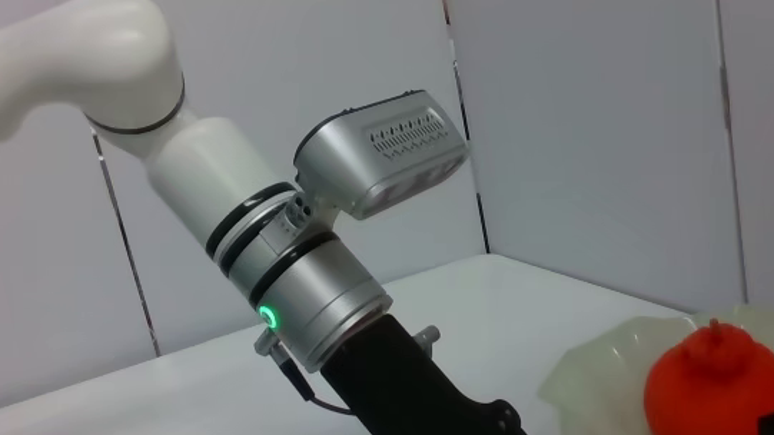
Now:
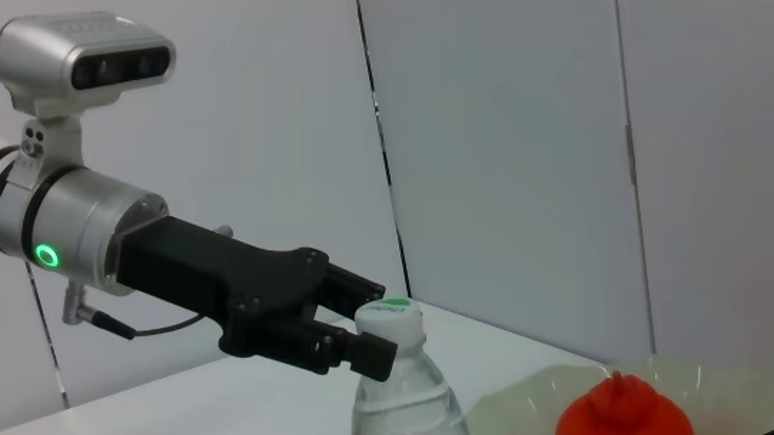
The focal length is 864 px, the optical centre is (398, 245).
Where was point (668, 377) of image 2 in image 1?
[763, 326]
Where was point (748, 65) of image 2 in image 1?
out of view
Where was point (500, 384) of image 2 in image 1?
[583, 336]
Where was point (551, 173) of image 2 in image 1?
[636, 122]
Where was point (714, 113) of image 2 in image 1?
out of view
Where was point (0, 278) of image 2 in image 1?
[94, 235]
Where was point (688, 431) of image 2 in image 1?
out of view
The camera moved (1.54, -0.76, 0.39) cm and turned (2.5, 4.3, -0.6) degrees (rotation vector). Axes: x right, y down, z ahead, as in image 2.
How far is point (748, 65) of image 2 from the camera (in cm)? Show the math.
Match in image 1: out of view, so can't triangulate
Estimated depth: about 56.9 cm
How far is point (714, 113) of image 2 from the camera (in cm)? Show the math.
Match in image 1: out of view, so can't triangulate
Estimated depth: about 60.3 cm
